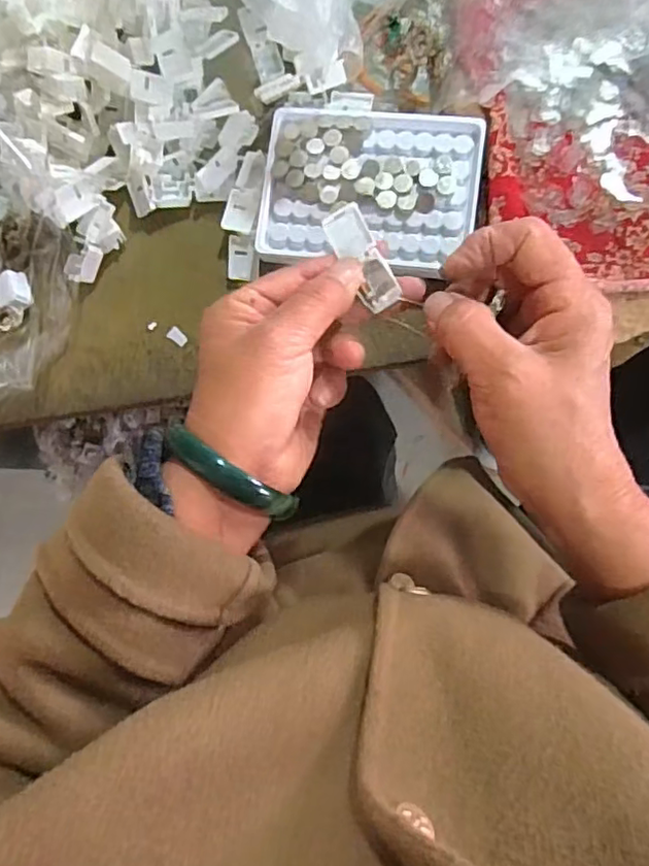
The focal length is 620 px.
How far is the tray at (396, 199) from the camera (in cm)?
37.6
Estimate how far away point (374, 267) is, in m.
0.292
